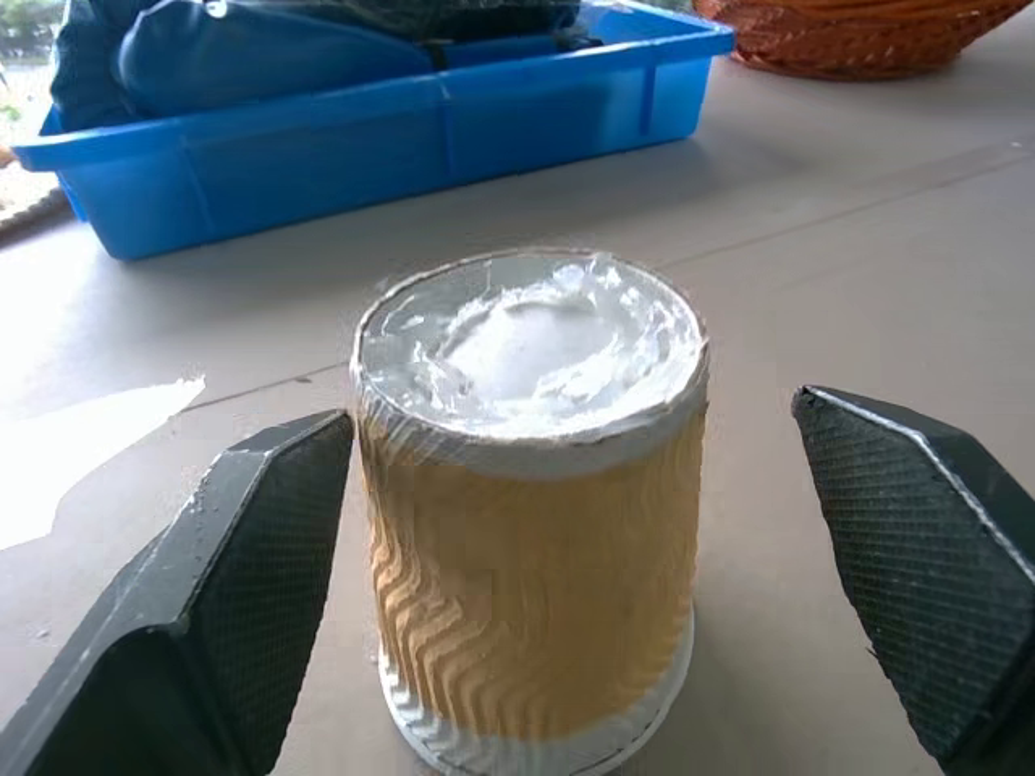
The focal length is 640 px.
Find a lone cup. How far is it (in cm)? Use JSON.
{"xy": [532, 514], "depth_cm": 8.6}
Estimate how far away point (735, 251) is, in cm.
28.5
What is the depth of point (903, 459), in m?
0.07
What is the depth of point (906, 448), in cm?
7.2
